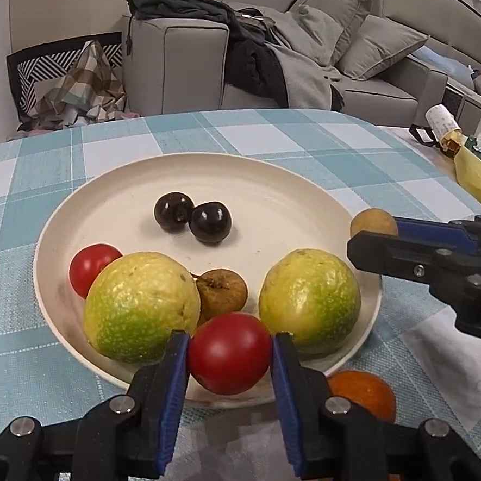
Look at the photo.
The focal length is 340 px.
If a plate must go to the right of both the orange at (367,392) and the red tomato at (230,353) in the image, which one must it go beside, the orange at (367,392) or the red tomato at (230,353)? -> the orange
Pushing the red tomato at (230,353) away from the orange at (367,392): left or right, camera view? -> left
